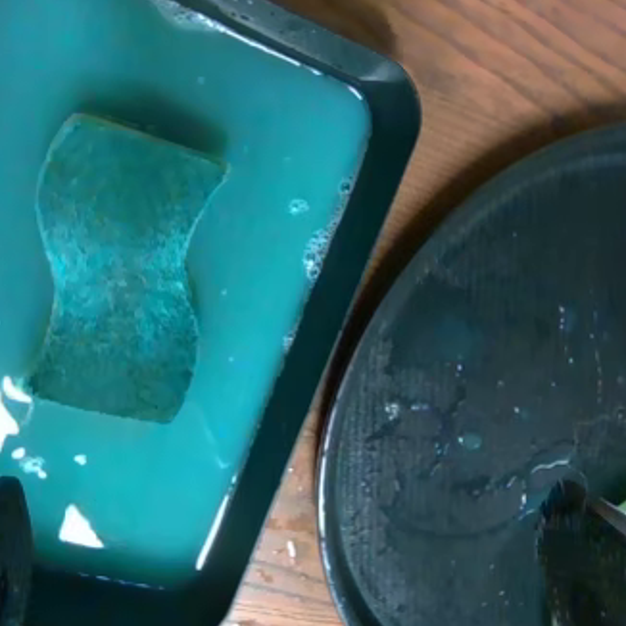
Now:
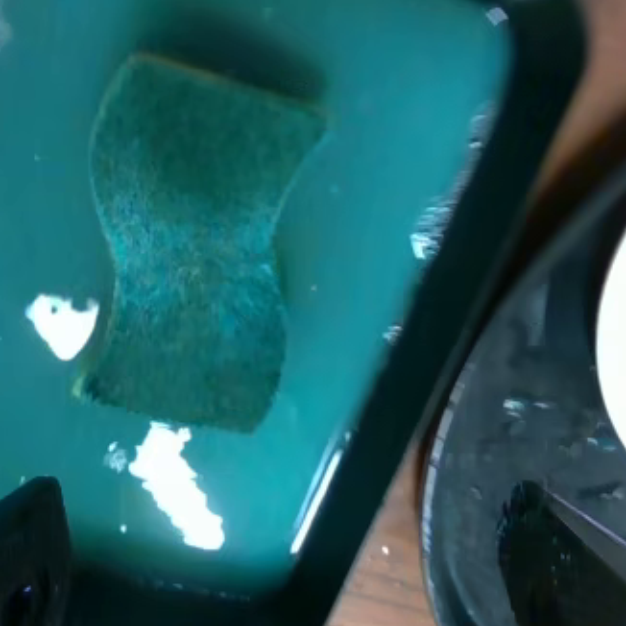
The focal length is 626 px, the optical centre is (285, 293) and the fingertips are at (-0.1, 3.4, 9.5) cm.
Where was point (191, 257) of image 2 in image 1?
[118, 272]
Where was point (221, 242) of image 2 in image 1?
[143, 261]
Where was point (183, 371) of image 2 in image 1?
[110, 368]
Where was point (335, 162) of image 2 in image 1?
[235, 199]
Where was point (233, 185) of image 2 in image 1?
[153, 215]
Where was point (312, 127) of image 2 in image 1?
[214, 171]
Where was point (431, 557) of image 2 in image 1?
[328, 547]
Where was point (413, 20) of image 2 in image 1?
[294, 92]
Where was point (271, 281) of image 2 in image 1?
[183, 295]
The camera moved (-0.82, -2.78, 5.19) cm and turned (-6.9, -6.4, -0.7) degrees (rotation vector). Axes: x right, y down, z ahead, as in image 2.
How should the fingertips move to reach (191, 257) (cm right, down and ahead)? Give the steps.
Match in image 1: (118, 272)
Lens distortion: small
Corrected for the turn = (118, 272) rotated by (6.9, 6.4, 0.7) degrees = (190, 196)
Parallax in y = 196 − 257 = -61 px
Pixels from centre = 196 − 293 = -97 px
Depth = (focal length × move down − pixels from centre × move ahead) / parallax = (626 × (-2.78) − (-97) × 5.19) / (-61) = (-1740.28 − (-503.43)) / (-61) = -1236.85 / (-61) = 20.3 cm
Right of the camera = (x − centre x) × depth / focal length = (191 − 285) × 20.3 / 626 = -3.0 cm
Down from the camera = (y − centre y) × depth / focal length = (257 − 293) × 20.3 / 626 = -1.2 cm
Offset = (right, down, depth) − fingertips = (-3.0, -1.2, 20.3) − (-0.1, 3.4, 9.5) = (-2.9, -4.6, 10.8) cm
Is that point where the fingertips would close? no
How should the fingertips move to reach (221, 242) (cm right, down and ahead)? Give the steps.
Match in image 1: (143, 261)
Lens distortion: small
Corrected for the turn = (143, 261) rotated by (6.9, 6.4, 0.7) degrees = (215, 185)
Parallax in y = 185 − 242 = -57 px
Pixels from centre = 185 − 293 = -108 px
Depth = (focal length × move down − pixels from centre × move ahead) / parallax = (626 × (-2.78) − (-108) × 5.19) / (-57) = (-1740.28 − (-560.52)) / (-57) = -1179.76 / (-57) = 20.7 cm
Right of the camera = (x − centre x) × depth / focal length = (221 − 285) × 20.7 / 626 = -2.1 cm
Down from the camera = (y − centre y) × depth / focal length = (242 − 293) × 20.7 / 626 = -1.7 cm
Offset = (right, down, depth) − fingertips = (-2.1, -1.7, 20.7) − (-0.1, 3.4, 9.5) = (-2.0, -5.1, 11.2) cm
Is that point where the fingertips would close? no
